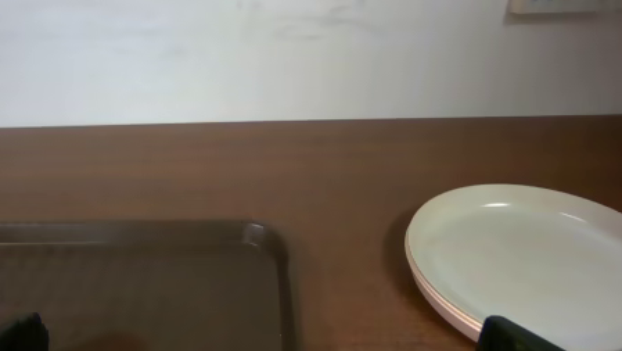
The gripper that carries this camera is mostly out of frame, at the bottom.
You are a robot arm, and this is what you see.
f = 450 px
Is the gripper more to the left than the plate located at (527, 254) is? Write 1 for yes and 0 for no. 1
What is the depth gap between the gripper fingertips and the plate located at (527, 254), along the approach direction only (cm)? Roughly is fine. 23 cm along the approach axis.
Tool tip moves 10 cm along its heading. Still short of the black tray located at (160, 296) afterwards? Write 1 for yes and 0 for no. 1
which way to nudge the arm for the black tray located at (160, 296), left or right Going by the photo, left.
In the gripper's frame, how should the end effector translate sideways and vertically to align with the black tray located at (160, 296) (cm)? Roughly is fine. The gripper should go 8 cm left and 15 cm down.
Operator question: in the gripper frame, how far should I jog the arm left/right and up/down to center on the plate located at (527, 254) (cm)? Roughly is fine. The sideways and vertical offset from the gripper's axis to the plate located at (527, 254) is 21 cm right and 14 cm down.
